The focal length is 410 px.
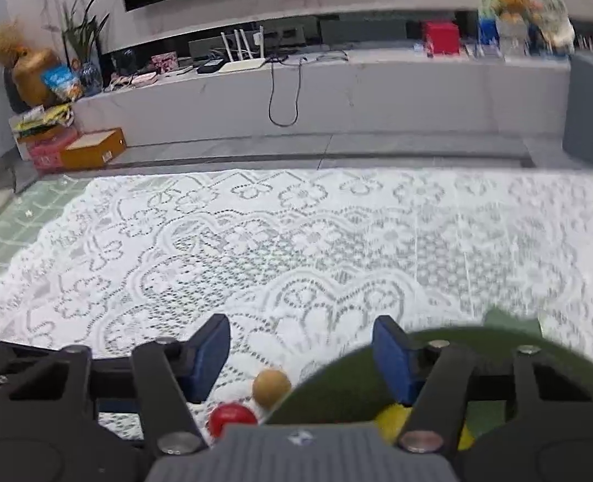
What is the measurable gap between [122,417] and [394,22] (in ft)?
6.076

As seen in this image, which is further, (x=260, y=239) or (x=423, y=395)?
(x=260, y=239)

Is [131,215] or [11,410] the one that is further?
[131,215]

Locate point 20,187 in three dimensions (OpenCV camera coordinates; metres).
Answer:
(-1.464, -0.266, 1.827)

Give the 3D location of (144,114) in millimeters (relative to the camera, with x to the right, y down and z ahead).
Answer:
(-743, -614, 1859)

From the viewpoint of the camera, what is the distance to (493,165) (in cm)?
133.9

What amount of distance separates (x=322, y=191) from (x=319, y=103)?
1245 millimetres

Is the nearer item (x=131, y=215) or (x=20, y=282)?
(x=20, y=282)

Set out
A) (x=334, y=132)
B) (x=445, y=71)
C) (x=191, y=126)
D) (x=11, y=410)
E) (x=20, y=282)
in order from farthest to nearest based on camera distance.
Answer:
1. (x=191, y=126)
2. (x=334, y=132)
3. (x=445, y=71)
4. (x=20, y=282)
5. (x=11, y=410)

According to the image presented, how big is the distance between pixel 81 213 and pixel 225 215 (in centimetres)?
24.6

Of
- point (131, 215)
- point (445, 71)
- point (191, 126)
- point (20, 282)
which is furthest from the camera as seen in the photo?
point (191, 126)

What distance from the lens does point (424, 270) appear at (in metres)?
0.358

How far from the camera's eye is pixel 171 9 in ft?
5.764

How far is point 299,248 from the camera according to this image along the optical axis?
0.415 metres

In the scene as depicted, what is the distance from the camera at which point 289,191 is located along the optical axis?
1.666ft

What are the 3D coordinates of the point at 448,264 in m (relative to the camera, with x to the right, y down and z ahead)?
(0.138, 0.022, 0.359)

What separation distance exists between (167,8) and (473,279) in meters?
2.011

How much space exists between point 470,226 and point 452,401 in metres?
0.363

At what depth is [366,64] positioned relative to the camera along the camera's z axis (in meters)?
1.496

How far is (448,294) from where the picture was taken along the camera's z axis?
1.079 ft

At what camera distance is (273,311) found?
347mm

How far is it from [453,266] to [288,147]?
138.6 centimetres

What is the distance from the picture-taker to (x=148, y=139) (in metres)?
1.945
